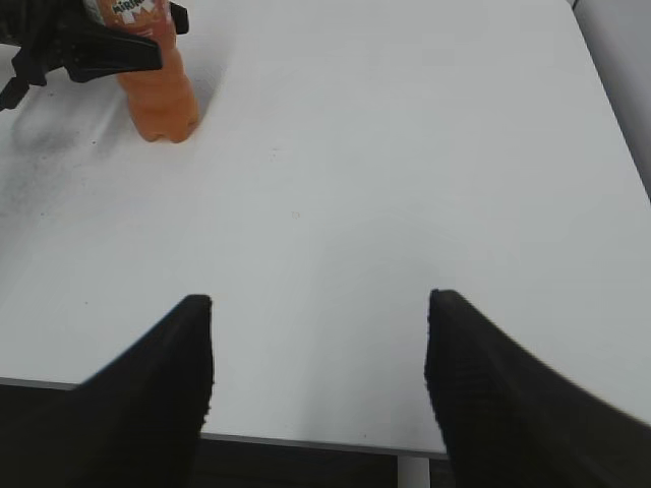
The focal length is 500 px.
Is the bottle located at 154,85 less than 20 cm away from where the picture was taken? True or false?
False
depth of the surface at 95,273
Around 40.1 cm.
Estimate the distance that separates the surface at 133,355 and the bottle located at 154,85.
roughly 40.0 cm
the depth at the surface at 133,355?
Around 8.9 cm.
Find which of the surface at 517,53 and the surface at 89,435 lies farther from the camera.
I think the surface at 517,53.
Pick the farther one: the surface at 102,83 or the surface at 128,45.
Looks like the surface at 102,83.
